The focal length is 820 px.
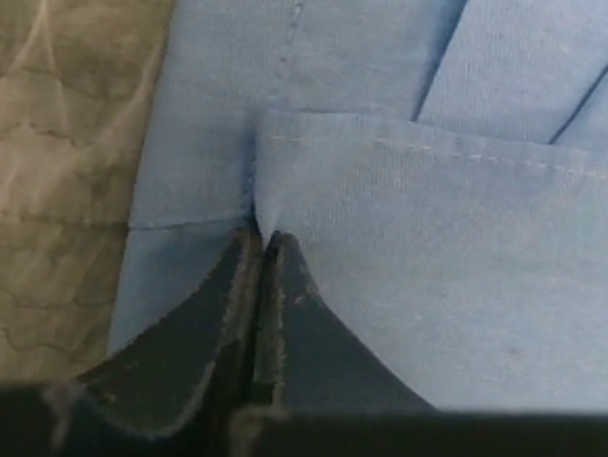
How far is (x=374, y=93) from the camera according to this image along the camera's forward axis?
161 mm

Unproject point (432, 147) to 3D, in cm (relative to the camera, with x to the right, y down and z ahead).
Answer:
(2.7, -1.7, 16.8)

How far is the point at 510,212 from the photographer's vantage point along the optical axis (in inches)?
7.09

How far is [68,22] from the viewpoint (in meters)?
0.133

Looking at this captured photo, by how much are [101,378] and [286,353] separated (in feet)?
0.065

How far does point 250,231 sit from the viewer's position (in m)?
0.143

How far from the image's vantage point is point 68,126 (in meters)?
0.137

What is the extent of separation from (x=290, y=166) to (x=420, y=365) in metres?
0.055

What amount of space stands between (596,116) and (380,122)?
5.8 centimetres

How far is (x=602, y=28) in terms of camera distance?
0.593 ft

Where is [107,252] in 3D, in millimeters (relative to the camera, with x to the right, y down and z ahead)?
(-34, 4, 145)

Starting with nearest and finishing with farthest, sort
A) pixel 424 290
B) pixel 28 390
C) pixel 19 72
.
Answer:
pixel 28 390
pixel 19 72
pixel 424 290

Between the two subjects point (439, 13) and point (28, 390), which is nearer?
point (28, 390)

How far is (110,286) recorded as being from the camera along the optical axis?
0.146 meters

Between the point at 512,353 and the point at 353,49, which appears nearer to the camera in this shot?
the point at 353,49

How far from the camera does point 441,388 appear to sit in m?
0.183

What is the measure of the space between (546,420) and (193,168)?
119mm

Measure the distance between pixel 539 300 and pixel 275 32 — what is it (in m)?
0.089

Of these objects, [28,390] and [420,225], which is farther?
[420,225]

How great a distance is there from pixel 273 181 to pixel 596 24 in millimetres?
84

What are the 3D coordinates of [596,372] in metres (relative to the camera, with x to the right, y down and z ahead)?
(0.072, 0.035, 0.205)

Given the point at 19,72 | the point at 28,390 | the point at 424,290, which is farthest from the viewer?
the point at 424,290

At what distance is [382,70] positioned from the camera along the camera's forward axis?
0.528 ft
